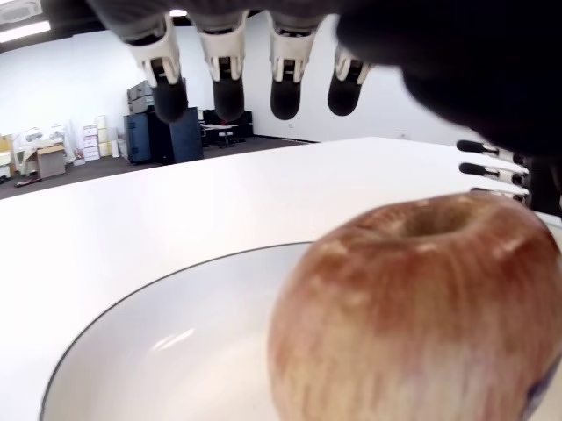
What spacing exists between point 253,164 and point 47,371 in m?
0.49

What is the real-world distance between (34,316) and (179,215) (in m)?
0.20

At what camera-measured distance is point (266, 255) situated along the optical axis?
0.565 ft

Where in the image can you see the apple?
(414, 308)

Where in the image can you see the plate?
(176, 351)

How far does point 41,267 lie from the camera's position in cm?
24.1

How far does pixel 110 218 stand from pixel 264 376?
293 millimetres

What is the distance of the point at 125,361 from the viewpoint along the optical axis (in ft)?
0.37

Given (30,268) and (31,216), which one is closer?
(30,268)

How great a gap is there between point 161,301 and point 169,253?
0.451 ft

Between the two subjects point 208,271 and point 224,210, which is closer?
point 208,271

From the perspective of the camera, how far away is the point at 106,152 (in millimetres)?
3664

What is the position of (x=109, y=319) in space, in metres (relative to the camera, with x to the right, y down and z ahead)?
(-0.062, 0.039, 0.118)

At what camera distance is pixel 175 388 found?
11.5 cm

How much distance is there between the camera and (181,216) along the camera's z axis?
1.168 ft

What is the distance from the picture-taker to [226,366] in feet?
0.43

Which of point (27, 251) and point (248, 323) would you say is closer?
point (248, 323)

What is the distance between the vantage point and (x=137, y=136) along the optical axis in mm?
3208

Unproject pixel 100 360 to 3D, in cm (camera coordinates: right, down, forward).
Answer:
(-6.0, 5.0, 10.3)
